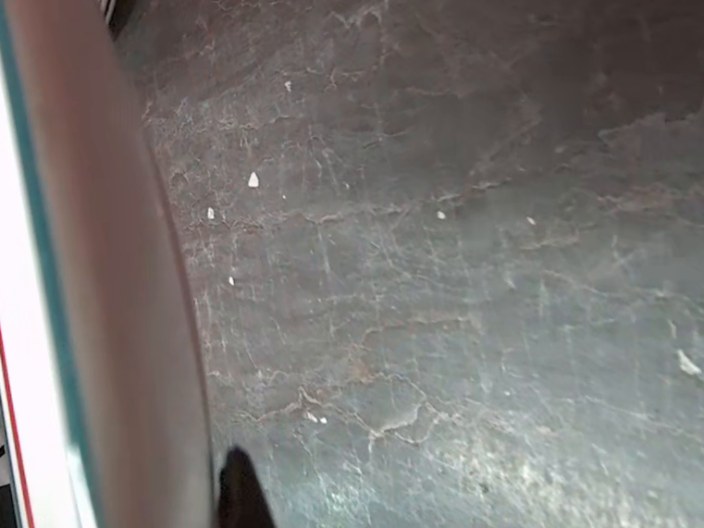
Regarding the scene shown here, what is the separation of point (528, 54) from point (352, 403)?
0.583 ft

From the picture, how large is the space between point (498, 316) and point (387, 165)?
78 millimetres

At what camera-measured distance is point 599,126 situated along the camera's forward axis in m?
0.249

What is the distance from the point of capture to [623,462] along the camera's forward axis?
0.859 feet

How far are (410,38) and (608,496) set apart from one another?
0.595 feet

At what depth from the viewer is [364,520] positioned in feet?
1.129

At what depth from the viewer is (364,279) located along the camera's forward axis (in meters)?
0.327

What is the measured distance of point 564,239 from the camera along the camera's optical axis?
26.2 centimetres

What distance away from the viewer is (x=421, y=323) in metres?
0.308

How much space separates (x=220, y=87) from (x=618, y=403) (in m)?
0.258

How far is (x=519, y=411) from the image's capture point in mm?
283

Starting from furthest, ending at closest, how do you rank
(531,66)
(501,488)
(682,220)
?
(501,488)
(531,66)
(682,220)

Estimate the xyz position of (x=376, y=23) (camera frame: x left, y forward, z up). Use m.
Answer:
(-0.012, 0.304, 0.109)

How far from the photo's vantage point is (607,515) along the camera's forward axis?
0.268m

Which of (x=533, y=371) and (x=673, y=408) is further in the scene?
(x=533, y=371)

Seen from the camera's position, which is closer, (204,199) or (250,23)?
(250,23)

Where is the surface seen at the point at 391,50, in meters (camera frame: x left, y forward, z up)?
(-0.018, 0.300, 0.095)

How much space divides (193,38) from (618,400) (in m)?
0.300

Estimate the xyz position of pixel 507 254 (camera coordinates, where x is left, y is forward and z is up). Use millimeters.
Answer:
(-58, 278, 6)

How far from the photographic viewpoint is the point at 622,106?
0.796 ft

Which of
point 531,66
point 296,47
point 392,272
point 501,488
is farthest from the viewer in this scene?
point 296,47

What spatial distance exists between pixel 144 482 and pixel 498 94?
0.780 ft
